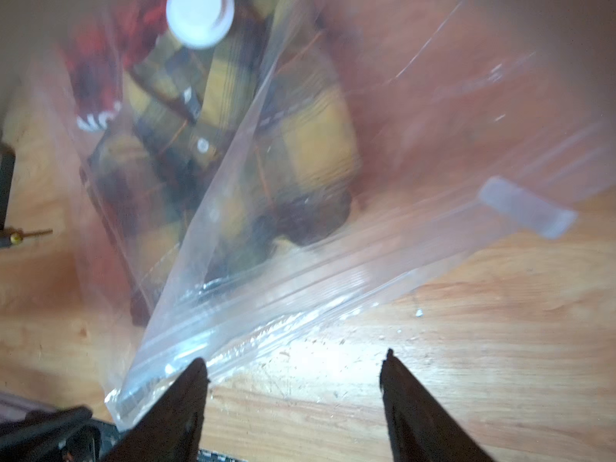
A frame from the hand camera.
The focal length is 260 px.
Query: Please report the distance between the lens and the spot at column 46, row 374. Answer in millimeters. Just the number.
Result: 421
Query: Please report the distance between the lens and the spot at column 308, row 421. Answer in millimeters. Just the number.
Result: 249
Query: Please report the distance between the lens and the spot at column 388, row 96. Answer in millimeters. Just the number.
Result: 217
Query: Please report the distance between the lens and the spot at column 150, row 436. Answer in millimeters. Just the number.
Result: 61
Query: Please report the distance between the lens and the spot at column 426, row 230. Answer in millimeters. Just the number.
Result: 210
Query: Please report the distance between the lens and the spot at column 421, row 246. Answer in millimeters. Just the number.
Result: 211
